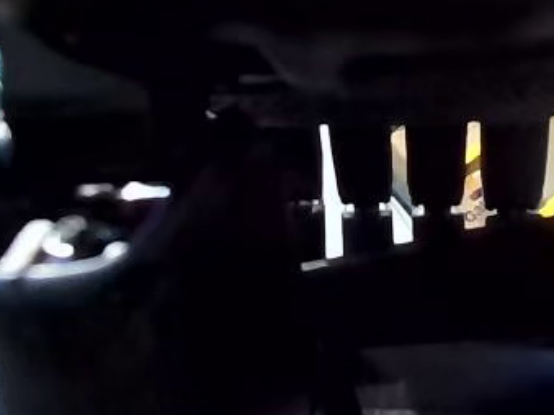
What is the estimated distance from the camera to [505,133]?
8.3 centimetres

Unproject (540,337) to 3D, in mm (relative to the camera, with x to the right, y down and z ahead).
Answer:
(30, 15, 54)

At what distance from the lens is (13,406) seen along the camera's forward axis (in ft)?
0.162

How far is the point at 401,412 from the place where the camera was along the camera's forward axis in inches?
2.49

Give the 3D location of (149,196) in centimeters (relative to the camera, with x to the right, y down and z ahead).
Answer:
(-1.2, -0.1, 4.9)

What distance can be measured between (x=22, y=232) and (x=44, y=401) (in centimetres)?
1.5

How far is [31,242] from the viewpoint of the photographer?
0.048 meters

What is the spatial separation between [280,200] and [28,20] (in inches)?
1.13

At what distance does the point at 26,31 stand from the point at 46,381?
0.030 meters

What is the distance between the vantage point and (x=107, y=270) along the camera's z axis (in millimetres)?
44

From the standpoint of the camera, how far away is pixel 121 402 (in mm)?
49

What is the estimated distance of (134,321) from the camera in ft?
0.150

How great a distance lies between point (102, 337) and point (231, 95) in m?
0.026

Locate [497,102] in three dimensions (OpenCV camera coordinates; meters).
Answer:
(0.022, -0.011, 0.048)

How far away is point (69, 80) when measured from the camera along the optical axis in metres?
0.049

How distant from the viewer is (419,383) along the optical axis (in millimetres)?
61

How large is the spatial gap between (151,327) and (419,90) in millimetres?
34
